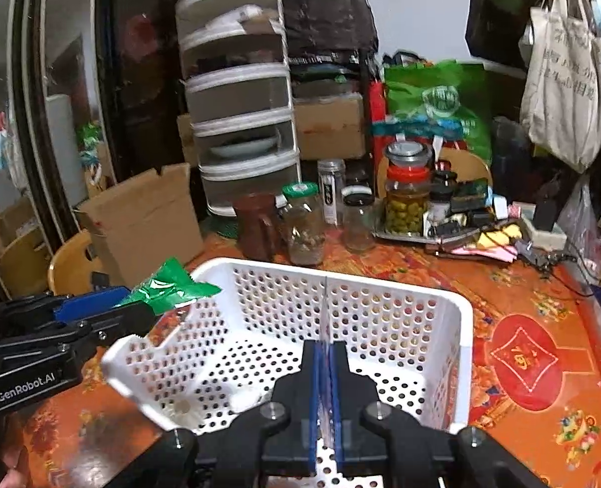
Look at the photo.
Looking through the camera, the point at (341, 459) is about 61 mm away.
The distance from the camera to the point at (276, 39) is 564 mm.
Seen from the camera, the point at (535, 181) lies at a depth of 869 mm.
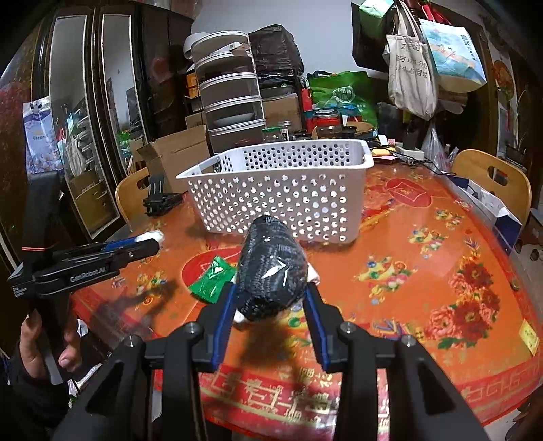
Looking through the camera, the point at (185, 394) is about 43 mm away.
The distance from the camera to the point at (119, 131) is 1824 mm.
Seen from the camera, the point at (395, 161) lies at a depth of 621 mm.
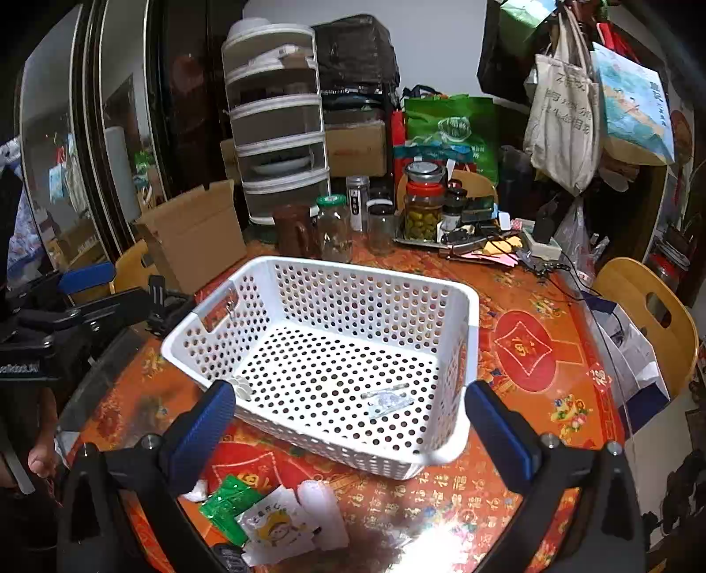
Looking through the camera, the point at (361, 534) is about 196 mm away.
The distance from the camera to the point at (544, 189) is 850 mm.
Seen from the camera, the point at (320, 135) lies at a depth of 585 mm.
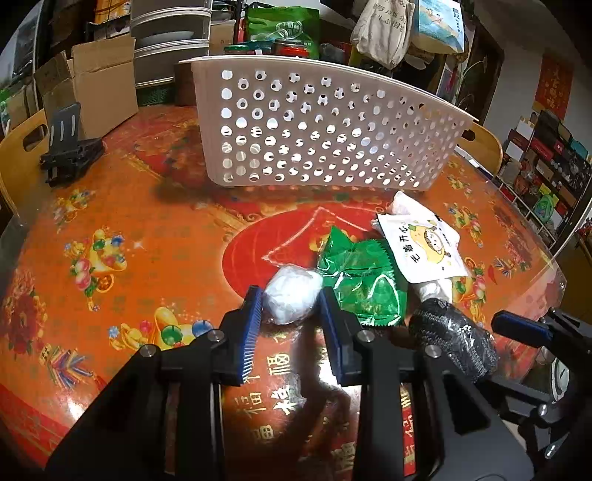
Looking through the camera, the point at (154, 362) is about 61 mm away.
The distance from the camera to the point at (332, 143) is 179 mm.
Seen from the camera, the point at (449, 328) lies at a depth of 92 mm.
